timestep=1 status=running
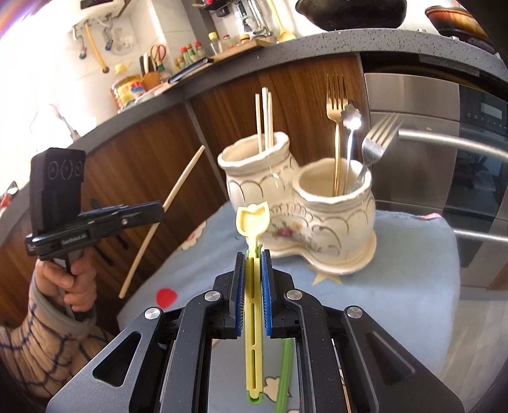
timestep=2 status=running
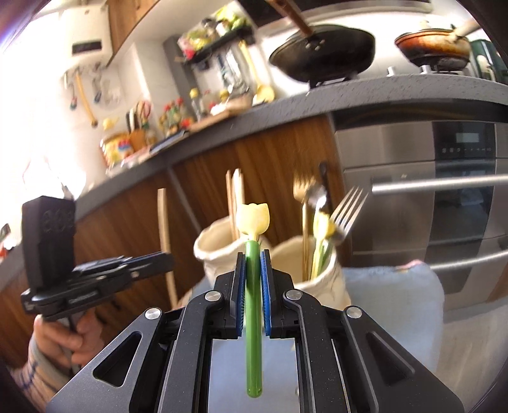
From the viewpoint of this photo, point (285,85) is 78.1 cm away.
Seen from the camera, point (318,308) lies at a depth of 6.9 cm.
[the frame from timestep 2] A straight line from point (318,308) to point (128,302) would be 53.5 cm long.
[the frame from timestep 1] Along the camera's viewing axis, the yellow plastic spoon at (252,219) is 14.0 cm out.
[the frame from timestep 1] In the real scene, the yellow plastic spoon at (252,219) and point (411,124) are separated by 35.8 cm, point to point.
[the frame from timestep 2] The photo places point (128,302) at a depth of 40.2 cm.
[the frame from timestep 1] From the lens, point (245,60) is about 31.5 cm away.
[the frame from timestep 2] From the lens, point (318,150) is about 35.4 cm away.
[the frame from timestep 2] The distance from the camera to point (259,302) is 10.8 cm.
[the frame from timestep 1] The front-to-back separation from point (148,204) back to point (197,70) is 16.1 cm.
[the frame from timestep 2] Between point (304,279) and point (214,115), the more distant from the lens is point (214,115).
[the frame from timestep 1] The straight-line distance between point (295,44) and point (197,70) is 21.0 cm.
